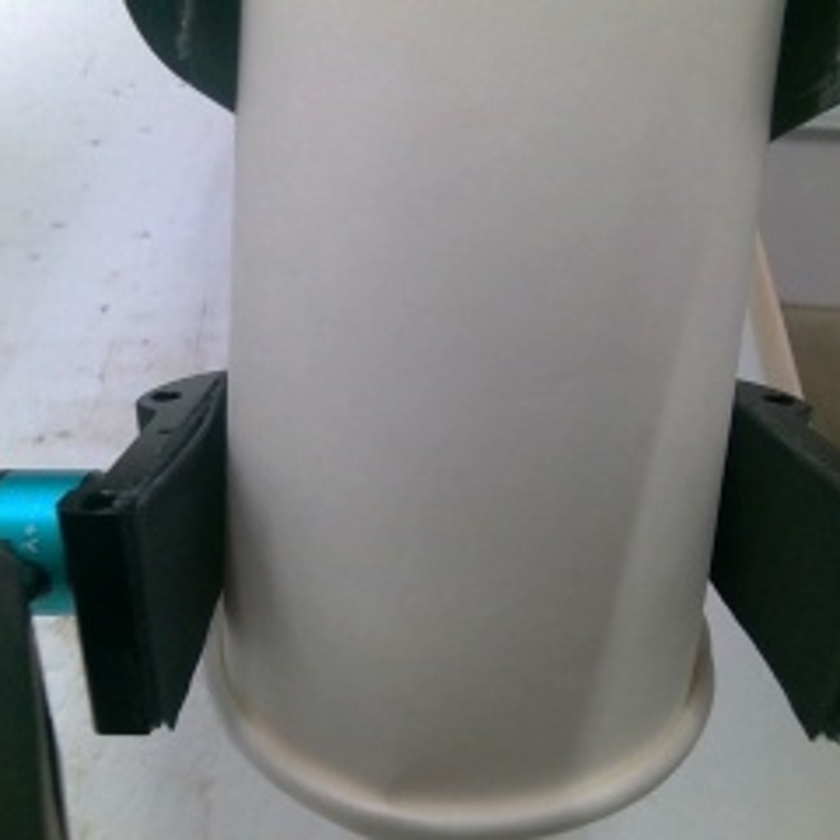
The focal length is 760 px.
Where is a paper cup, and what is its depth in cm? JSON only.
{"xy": [477, 383], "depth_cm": 7.2}
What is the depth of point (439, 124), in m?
0.066
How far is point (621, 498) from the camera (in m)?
0.078
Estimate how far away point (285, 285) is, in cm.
7.7
